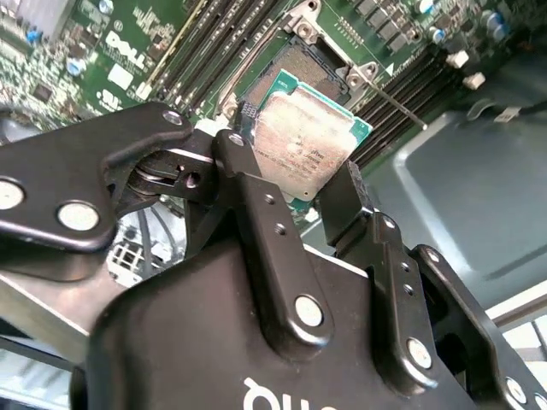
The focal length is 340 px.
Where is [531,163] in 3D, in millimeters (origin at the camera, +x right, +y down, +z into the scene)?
(138, -21, 178)

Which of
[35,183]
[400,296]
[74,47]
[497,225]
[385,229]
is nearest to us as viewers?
[35,183]

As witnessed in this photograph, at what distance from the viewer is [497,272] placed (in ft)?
0.52

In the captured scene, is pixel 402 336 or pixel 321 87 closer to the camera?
pixel 402 336

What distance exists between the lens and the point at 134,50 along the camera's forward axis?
0.22 metres

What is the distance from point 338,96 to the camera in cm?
23.6

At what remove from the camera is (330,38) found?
0.696 ft

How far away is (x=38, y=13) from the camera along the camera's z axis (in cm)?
19.5

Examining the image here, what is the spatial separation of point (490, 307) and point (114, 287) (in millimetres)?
149

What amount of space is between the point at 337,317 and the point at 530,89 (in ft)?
0.68

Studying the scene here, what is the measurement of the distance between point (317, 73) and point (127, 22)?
0.406 feet

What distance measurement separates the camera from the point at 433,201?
0.21m

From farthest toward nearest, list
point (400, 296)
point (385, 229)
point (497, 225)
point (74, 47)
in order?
1. point (74, 47)
2. point (497, 225)
3. point (385, 229)
4. point (400, 296)

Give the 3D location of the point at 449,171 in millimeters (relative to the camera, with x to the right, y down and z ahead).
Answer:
(116, -21, 218)

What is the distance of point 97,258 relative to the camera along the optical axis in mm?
63

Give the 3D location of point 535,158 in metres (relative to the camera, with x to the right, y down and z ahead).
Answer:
(0.140, -0.024, 0.178)

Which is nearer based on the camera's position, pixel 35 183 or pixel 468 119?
pixel 35 183

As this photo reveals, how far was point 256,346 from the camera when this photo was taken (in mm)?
63

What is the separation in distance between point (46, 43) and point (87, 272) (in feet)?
0.72

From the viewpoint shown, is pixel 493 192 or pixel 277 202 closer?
pixel 277 202

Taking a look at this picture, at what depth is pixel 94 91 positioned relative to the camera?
0.766 ft

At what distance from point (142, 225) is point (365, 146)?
0.590 ft
